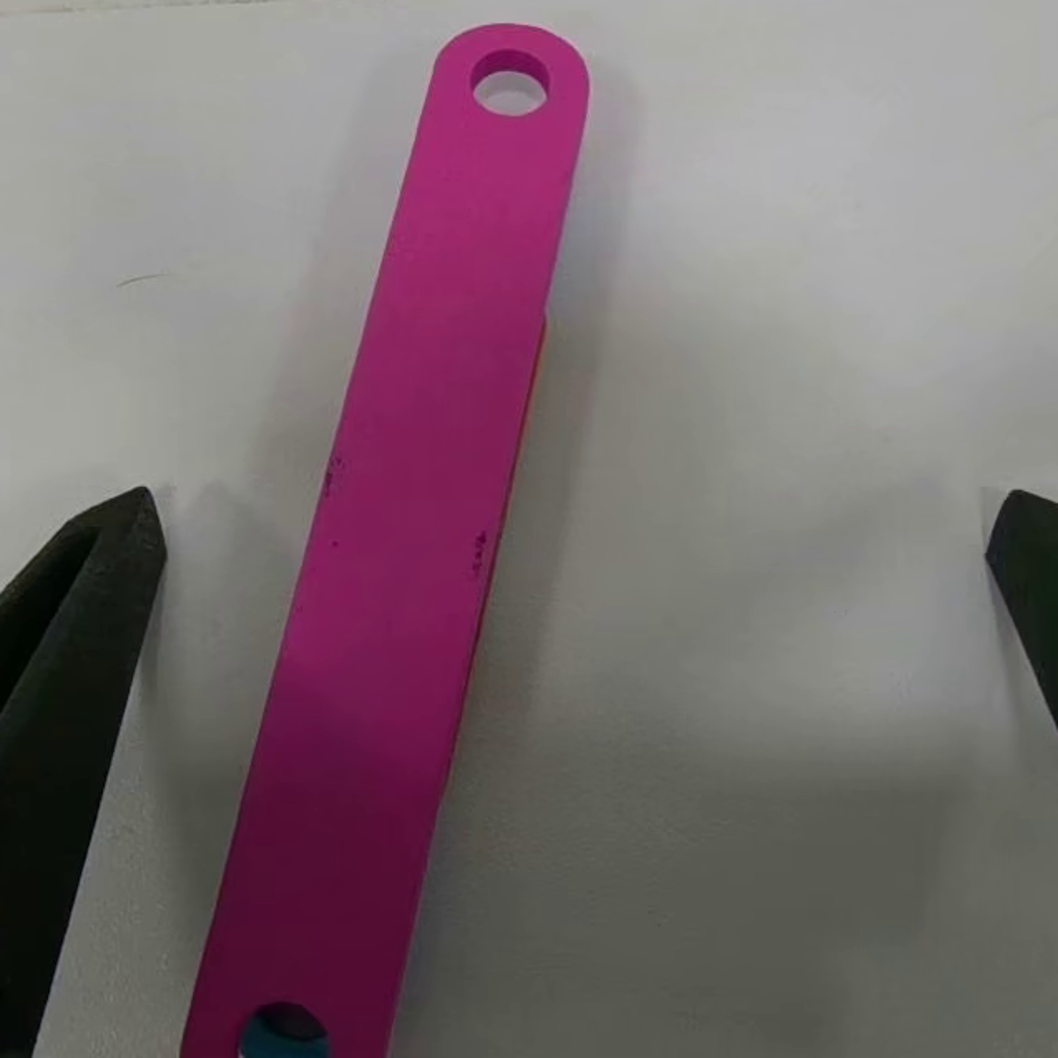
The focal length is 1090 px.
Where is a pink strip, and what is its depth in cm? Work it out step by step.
Location: (366, 696)
Edges: (300, 568), (481, 610)
Span in the image = sqrt((481 - 300)^2 + (610 - 568)^2) = 186 px
Real span: about 2.0 cm
Distance from the camera = focal length * real span / span in the image = 1090 * 2.0 / 186 = 11.7 cm
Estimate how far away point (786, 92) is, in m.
0.15
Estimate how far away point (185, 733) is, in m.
0.12
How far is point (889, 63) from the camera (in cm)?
15.1
